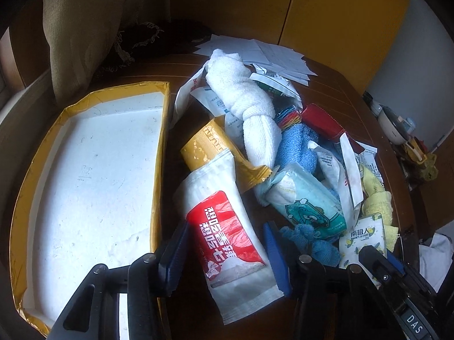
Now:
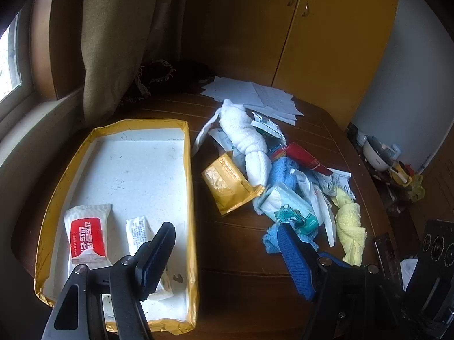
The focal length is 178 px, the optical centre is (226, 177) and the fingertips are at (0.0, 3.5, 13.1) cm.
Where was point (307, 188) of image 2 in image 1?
[333, 173]
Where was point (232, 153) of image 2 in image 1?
[224, 119]
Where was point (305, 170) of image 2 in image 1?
[326, 142]
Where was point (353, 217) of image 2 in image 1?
[386, 212]
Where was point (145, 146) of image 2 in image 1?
[120, 120]
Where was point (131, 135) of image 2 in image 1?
[105, 108]
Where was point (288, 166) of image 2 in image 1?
[306, 137]
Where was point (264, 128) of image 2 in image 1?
[270, 83]
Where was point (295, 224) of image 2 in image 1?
[312, 224]
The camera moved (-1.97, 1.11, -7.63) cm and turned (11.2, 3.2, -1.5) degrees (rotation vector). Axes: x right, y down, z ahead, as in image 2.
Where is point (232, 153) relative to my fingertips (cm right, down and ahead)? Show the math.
Same point in image 1: (224, 119)
Lens distortion: small
With the camera's turn undone = (224, 119) rotated by (-11.2, -3.2, 1.5) degrees = (215, 155)
Disparity in x = 215 - 232 = -17 px
Pixels from centre = 215 - 226 = -11 px
Depth = (focal length * move right - pixels from centre * move ahead) / disparity = (178 * (-1.97) - (-11) * (-7.63)) / (-17) = (-350.66 - 83.93) / (-17) = -434.59 / (-17) = 25.6 cm
Right of the camera = (x - centre x) * depth / focal length = (232 - 226) * 25.6 / 178 = 0.9 cm
Down from the camera = (y - centre y) * depth / focal length = (153 - 177) * 25.6 / 178 = -3.5 cm
From the fingertips = (right, down, depth) - fingertips = (0.9, -3.5, 25.6) - (0.0, 3.5, 13.1) = (0.9, -7.0, 12.5) cm
Is that point where the fingertips would close? no
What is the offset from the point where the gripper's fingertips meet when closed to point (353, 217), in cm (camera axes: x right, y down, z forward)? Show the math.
Same point in image 1: (386, 212)
Lens distortion: significant, but it mostly cancels in the depth
With the camera's turn undone = (386, 212) rotated by (-11.2, -3.2, 1.5) degrees = (376, 252)
Disparity in y = 252 - 217 = 35 px
Pixels from centre = 252 - 177 = 75 px
Depth = (focal length * move down - pixels from centre * move ahead) / disparity = (178 * 1.11 - 75 * (-7.63)) / 35 = (197.58 - (-572.25)) / 35 = 769.83 / 35 = 22.0 cm
Right of the camera: about 19.9 cm
Down from the camera: about 6.2 cm
From the fingertips = (right, down, depth) - fingertips = (19.9, 6.2, 22.0) - (0.0, 3.5, 13.1) = (19.9, 2.7, 8.9) cm
Is that point where the fingertips would close? no
